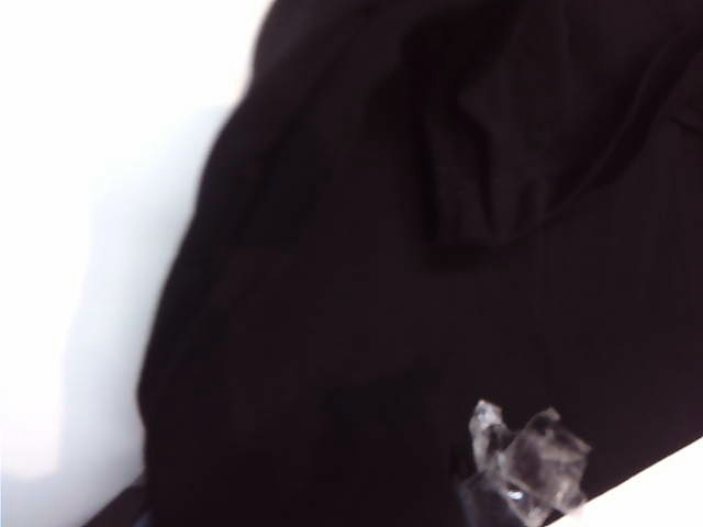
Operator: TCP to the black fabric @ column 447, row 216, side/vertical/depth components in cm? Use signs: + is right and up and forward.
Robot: [+3.5, +1.9, +7.5]
